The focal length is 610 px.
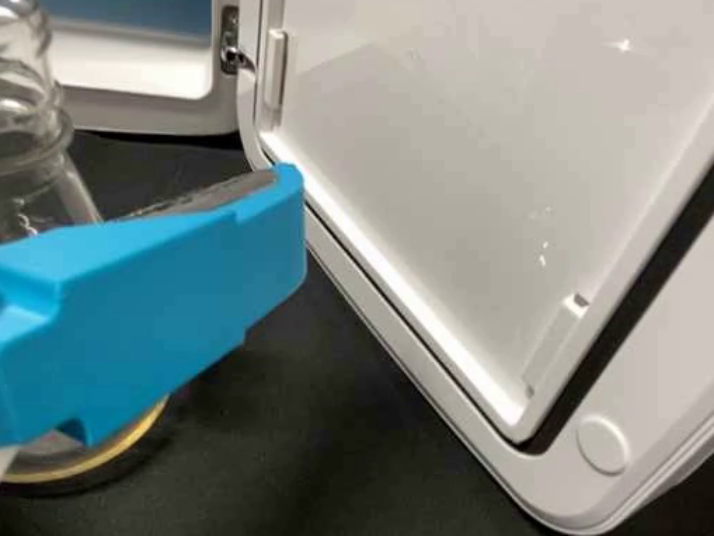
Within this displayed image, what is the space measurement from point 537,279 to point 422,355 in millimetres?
65

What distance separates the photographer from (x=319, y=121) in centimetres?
27.2

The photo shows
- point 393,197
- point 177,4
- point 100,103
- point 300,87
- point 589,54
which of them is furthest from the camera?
point 177,4

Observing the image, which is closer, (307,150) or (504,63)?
(504,63)

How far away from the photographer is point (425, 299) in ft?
0.76

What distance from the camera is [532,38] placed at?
0.17m

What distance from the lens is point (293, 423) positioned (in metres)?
0.23

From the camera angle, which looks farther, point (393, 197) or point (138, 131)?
point (138, 131)

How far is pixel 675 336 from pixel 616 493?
5.1 cm

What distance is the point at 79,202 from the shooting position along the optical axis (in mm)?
163

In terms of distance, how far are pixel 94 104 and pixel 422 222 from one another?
0.709 ft

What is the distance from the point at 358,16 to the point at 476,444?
162mm

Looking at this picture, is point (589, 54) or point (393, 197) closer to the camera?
point (589, 54)

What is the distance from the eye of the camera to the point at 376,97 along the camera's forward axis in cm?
23.2

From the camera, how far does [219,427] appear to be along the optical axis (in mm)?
219

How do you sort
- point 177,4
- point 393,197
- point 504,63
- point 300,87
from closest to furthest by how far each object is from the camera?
1. point 504,63
2. point 393,197
3. point 300,87
4. point 177,4

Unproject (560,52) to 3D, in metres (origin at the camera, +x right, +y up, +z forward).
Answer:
(0.051, 0.054, 0.160)

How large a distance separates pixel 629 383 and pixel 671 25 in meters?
0.08

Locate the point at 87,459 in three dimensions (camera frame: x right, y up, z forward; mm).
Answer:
(-87, -62, 192)

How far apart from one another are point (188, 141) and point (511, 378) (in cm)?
24.5

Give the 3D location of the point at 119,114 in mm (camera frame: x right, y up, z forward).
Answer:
(-133, 86, 342)

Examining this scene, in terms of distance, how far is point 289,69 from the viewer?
28.5cm

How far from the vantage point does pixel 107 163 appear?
328 millimetres
